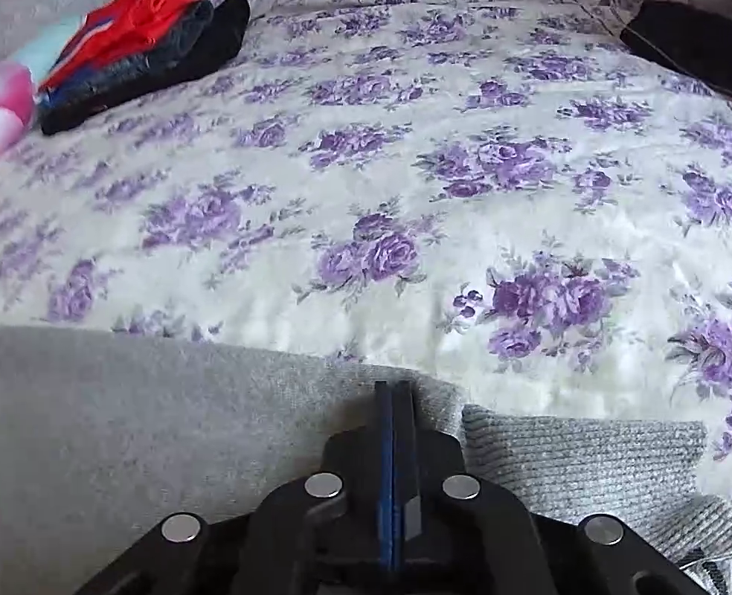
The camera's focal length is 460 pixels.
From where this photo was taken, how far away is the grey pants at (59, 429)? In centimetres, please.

about 13.2 centimetres

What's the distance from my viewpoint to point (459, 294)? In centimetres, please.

about 16.2 centimetres

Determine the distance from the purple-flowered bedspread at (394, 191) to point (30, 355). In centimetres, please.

about 18.5 centimetres

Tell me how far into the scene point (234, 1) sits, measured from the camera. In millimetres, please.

about 513 millimetres

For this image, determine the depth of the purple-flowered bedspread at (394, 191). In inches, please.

about 8.6 inches

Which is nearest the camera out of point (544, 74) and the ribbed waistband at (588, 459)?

the ribbed waistband at (588, 459)

